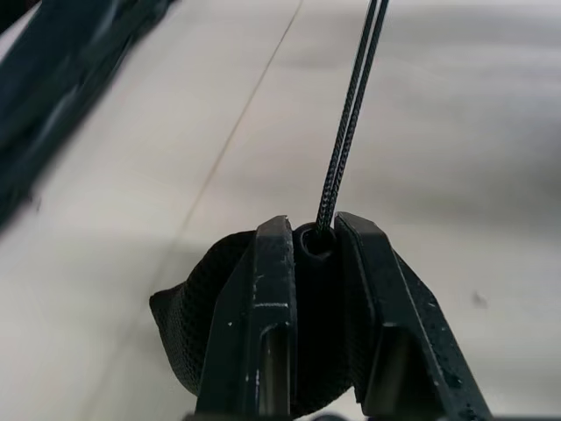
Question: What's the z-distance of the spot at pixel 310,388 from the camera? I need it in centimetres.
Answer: 8.3 cm or so.

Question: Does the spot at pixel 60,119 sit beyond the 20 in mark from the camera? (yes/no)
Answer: No

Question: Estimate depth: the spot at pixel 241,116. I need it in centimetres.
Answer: Somewhere near 31.1 cm.

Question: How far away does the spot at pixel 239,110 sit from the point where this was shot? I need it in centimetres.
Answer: The camera is 31.6 cm from the spot at pixel 239,110.

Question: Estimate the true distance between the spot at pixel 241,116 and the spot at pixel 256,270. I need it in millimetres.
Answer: About 263 mm.

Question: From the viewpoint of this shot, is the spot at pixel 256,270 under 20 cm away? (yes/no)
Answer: Yes

